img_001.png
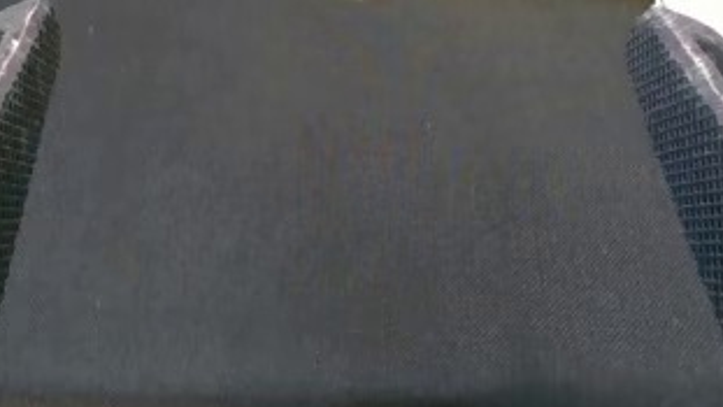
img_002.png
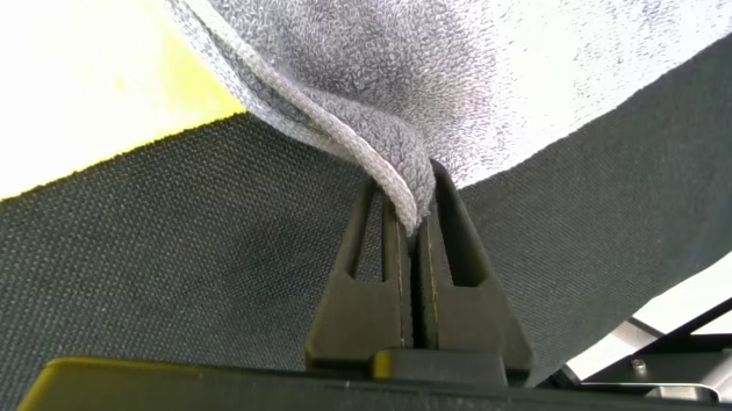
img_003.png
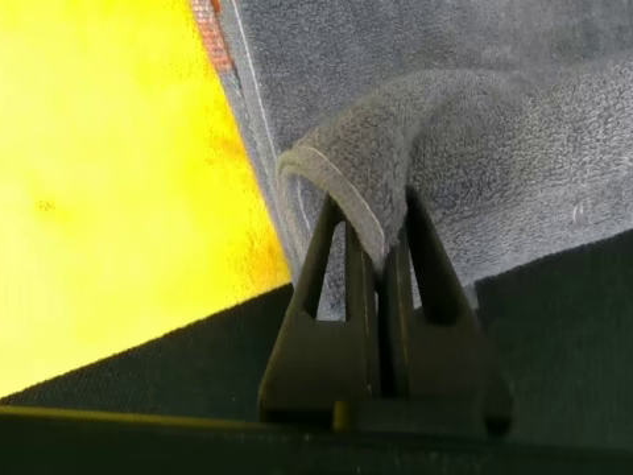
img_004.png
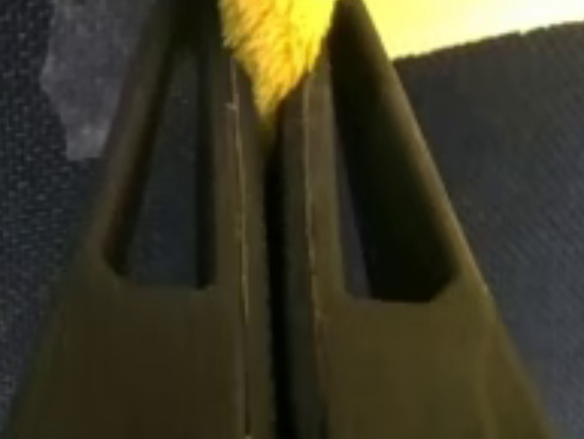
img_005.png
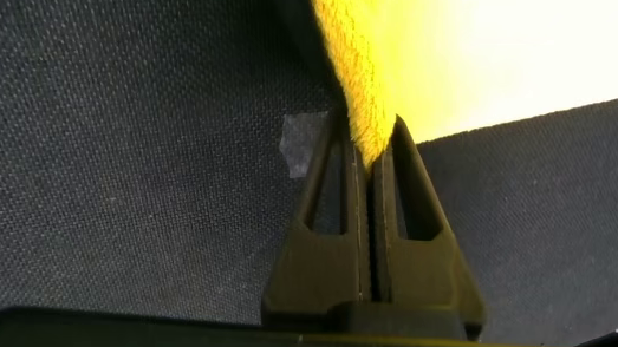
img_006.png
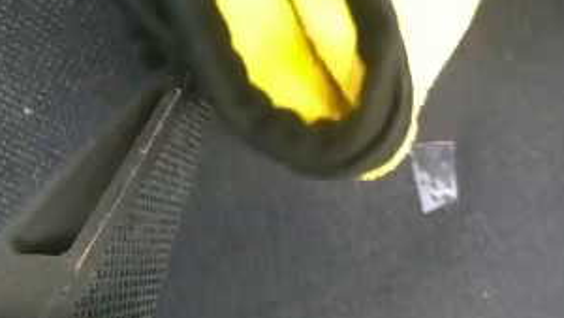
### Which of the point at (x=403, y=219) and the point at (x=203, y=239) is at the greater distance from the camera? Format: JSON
{"answer": "point at (x=403, y=219)"}

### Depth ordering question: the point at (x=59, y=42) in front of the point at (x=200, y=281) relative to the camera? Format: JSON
{"answer": true}

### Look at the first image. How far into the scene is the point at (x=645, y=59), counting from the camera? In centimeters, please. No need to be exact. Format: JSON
{"answer_cm": 13}

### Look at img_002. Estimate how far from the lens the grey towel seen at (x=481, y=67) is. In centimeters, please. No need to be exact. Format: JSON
{"answer_cm": 13}

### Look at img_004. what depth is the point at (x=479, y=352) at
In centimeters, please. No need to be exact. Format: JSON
{"answer_cm": 8}

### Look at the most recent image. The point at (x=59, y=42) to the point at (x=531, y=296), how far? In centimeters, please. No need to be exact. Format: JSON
{"answer_cm": 20}

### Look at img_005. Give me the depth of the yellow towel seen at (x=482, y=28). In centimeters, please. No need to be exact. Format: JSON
{"answer_cm": 12}

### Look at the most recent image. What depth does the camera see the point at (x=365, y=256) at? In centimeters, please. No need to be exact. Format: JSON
{"answer_cm": 20}

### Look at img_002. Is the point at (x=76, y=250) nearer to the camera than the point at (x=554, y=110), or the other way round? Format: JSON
{"answer": "point at (x=76, y=250)"}

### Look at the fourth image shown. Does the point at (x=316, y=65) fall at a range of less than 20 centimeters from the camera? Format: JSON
{"answer": true}

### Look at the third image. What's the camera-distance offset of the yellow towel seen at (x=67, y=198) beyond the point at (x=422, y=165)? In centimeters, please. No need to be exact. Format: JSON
{"answer_cm": 2}

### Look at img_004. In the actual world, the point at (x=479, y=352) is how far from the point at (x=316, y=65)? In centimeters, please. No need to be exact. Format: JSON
{"answer_cm": 3}

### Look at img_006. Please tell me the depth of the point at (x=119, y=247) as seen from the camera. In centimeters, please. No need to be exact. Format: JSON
{"answer_cm": 9}

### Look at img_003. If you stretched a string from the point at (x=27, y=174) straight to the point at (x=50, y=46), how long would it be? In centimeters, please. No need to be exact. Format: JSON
{"answer_cm": 4}

